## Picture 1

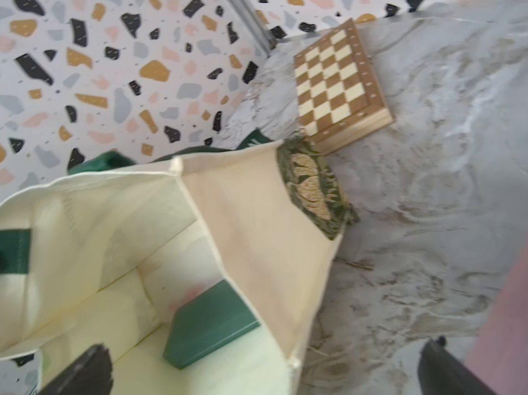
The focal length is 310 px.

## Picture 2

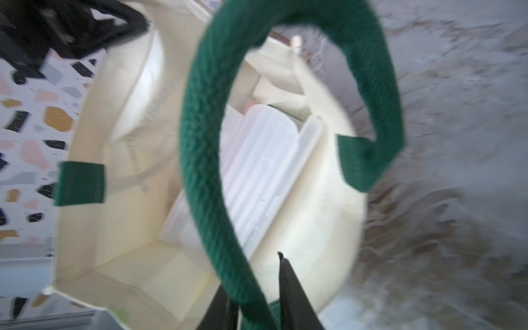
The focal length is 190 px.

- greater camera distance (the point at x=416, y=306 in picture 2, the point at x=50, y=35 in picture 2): The point at x=416, y=306 in picture 2
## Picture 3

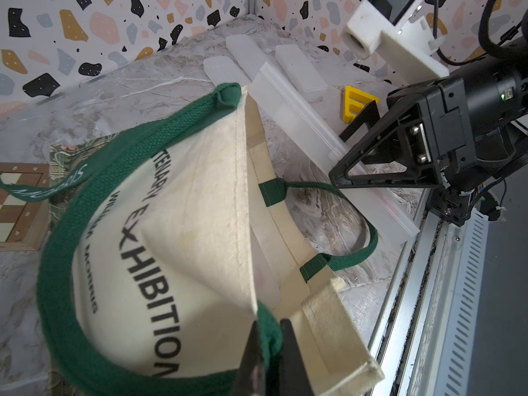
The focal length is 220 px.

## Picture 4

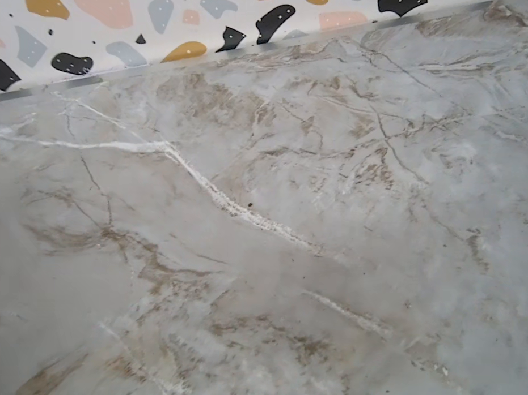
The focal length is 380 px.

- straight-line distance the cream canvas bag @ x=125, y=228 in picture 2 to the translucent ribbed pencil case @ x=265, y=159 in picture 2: 19 centimetres
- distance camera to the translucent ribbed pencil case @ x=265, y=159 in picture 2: 23 centimetres
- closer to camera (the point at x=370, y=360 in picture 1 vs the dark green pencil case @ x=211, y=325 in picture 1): The point at x=370, y=360 in picture 1
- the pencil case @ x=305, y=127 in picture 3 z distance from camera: 23 centimetres
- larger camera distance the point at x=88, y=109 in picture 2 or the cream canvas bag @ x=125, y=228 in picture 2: The cream canvas bag @ x=125, y=228 in picture 2
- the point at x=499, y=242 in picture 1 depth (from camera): 27 centimetres
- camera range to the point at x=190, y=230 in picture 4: 32 centimetres
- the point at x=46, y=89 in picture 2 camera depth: 49 centimetres
